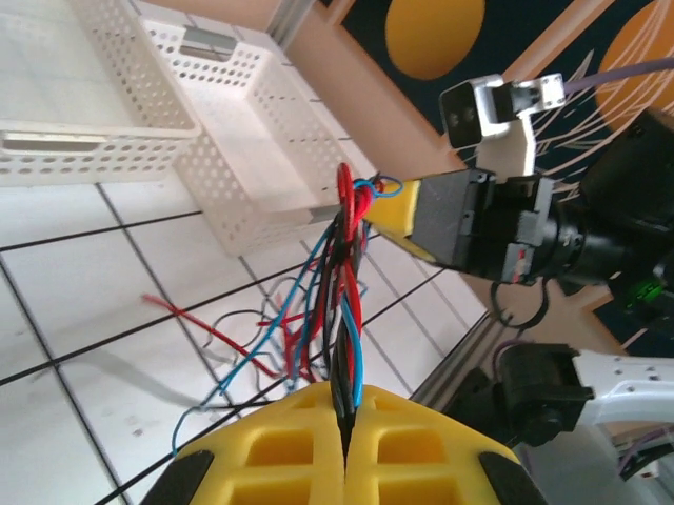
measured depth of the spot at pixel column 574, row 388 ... 39.6 cm
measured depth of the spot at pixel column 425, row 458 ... 7.2 cm
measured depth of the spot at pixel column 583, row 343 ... 70.2 cm
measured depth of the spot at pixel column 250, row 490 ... 5.9 cm
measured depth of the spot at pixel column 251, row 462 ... 6.7 cm
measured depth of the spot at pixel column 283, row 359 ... 40.6 cm
